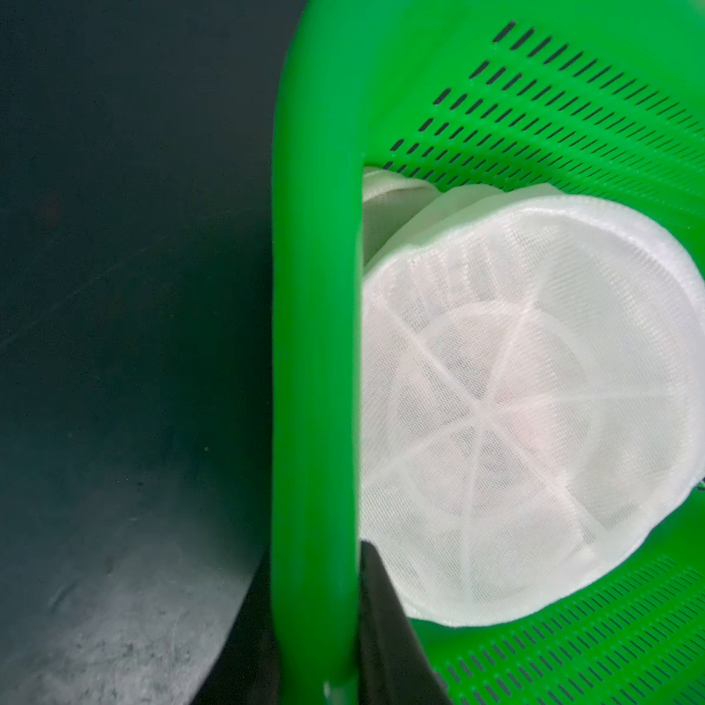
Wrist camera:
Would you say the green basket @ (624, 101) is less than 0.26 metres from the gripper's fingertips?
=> yes
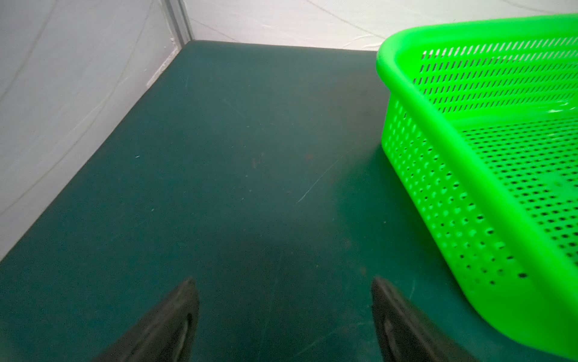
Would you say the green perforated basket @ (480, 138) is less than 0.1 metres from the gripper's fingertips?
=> no
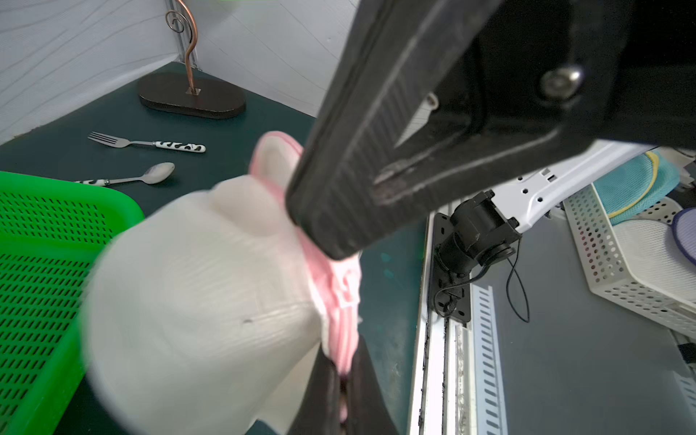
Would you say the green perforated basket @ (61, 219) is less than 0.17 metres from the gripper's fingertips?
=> no
